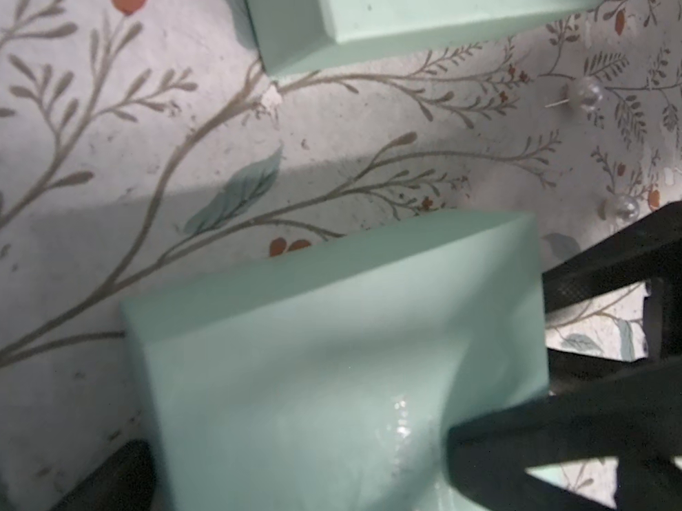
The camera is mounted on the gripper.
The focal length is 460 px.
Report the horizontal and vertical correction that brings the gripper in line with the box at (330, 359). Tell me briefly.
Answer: 1 cm to the left and 3 cm up to line up with the box at (330, 359).
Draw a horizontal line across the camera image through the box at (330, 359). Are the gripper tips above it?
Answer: No.
